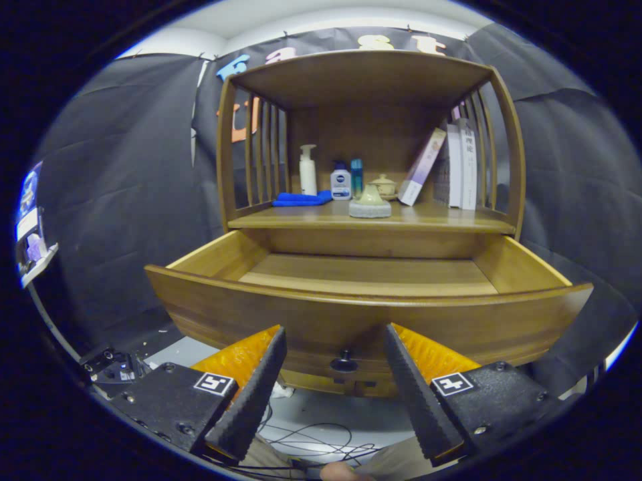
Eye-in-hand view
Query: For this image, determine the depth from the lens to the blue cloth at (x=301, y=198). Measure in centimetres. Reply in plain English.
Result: Estimated at 55.7cm.
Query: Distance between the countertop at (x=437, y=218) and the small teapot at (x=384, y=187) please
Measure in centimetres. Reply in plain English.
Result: Just about 25.2cm.
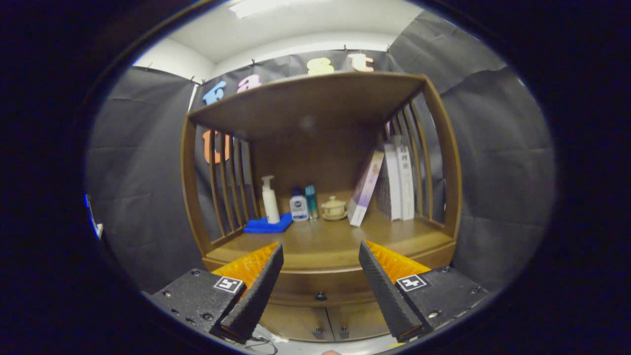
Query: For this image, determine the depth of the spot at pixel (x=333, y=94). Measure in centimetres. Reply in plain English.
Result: Estimated at 30.1cm.
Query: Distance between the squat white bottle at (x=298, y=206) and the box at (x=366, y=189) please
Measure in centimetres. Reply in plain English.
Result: Just about 25.4cm.
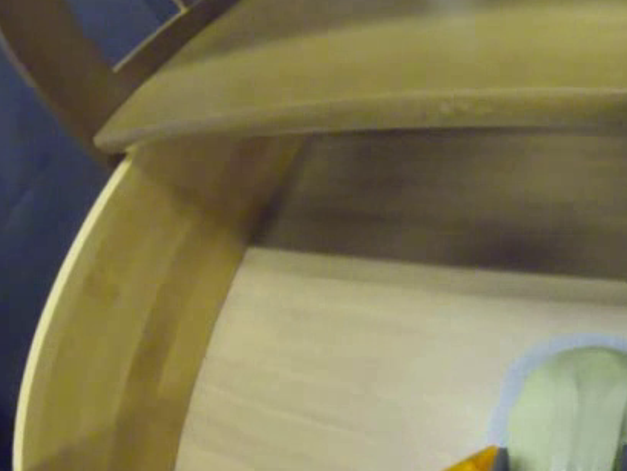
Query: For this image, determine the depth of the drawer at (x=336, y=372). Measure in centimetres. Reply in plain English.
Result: Estimated at 22.9cm.
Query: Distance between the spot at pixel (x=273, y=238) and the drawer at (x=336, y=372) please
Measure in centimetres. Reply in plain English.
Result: Just about 10.6cm.
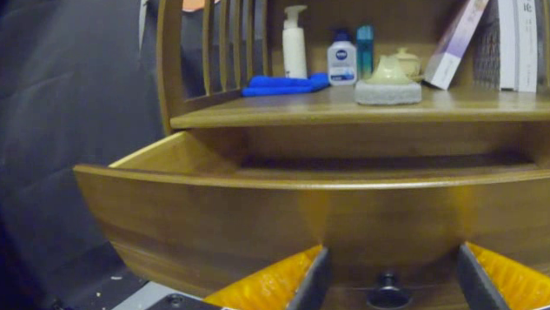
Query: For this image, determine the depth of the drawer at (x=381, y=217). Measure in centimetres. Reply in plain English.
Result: Estimated at 12.3cm.
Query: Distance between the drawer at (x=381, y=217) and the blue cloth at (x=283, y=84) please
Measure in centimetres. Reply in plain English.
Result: Just about 40.5cm.
